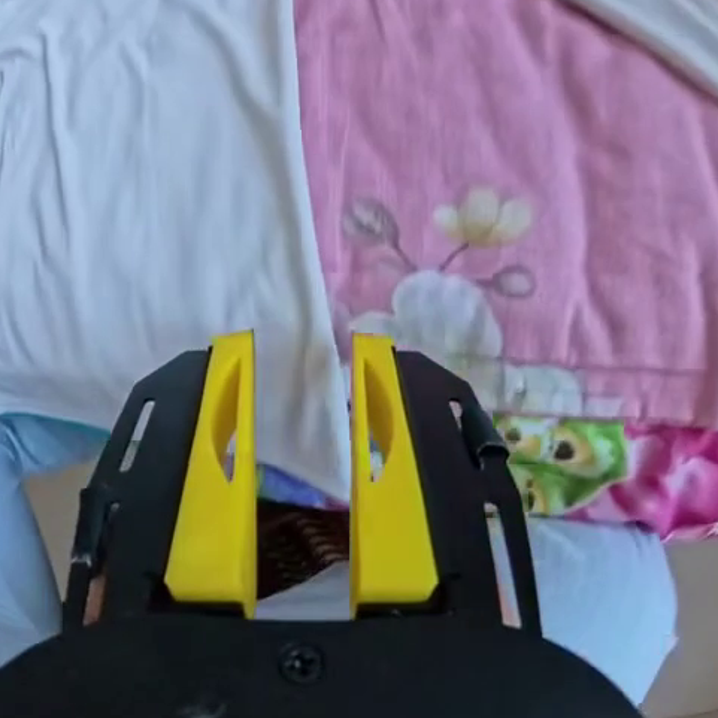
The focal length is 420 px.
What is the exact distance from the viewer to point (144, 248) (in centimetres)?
24.2

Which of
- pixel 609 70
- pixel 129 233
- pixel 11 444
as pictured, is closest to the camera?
pixel 609 70

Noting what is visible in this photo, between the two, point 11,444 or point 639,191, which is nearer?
point 639,191

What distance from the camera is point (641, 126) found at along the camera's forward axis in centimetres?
16.8

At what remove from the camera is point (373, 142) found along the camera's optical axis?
0.204 meters

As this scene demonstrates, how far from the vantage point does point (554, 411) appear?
0.194 metres

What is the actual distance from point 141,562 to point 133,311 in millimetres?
230

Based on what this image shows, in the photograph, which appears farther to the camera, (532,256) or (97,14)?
(97,14)

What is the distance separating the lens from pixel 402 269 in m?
0.202

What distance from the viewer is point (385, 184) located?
7.98 inches

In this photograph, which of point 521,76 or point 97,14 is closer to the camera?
point 521,76

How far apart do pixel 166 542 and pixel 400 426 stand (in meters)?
0.051

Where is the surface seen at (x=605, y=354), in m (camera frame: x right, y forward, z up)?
(0.118, 0.184, 0.001)

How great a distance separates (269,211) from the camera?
0.217m

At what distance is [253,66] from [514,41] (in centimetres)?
15.9

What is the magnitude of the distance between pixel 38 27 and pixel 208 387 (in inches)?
22.55

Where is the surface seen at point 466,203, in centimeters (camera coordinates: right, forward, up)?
(5.3, 19.3, 7.4)

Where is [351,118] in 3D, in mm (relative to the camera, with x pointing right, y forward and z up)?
(-1, 207, 131)

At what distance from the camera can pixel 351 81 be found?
0.675 ft

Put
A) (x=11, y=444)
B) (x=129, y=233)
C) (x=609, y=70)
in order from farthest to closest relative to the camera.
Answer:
(x=11, y=444), (x=129, y=233), (x=609, y=70)

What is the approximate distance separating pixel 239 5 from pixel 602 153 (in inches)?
10.20

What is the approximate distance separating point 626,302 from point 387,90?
16.4cm

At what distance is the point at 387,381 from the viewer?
99 mm
